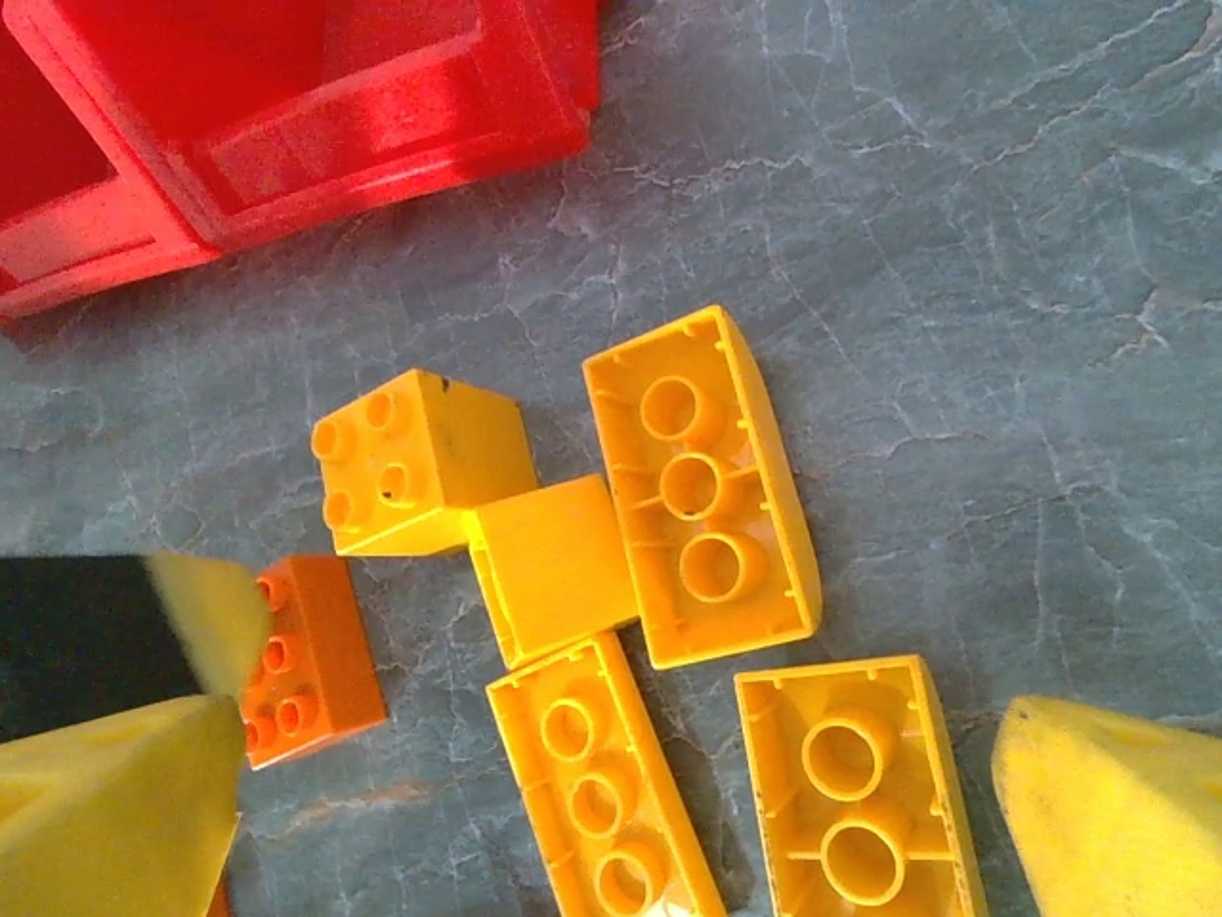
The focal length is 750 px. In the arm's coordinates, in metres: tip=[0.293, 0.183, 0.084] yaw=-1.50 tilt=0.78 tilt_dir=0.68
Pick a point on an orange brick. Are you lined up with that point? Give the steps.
Orange brick: at (312, 696)
Spot straight below the gripper: (744, 686)
Error right in the picture ≈ -0.114 m
Error up in the picture ≈ -0.011 m
Picture right, in the arm's axes = (cos(yaw), sin(yaw)) = (cos(-1.50), sin(-1.50)) = (0.071, -0.997)
Picture up, in the arm's axes = (-sin(yaw), cos(yaw)) = (0.997, 0.071)
Move = error right · picture right + error up · picture up = -0.114 · (0.071, -0.997) + (-0.011) · (0.997, 0.071) = (-0.019, 0.113) m
New position = tip + move = (0.293, 0.183) + (-0.019, 0.113) = (0.274, 0.296) m
Length of the move = √((-0.019)² + 0.113²) = 0.115 m
Lined up (within 0.02 m)? 0.115 ≥ 0.02, so no
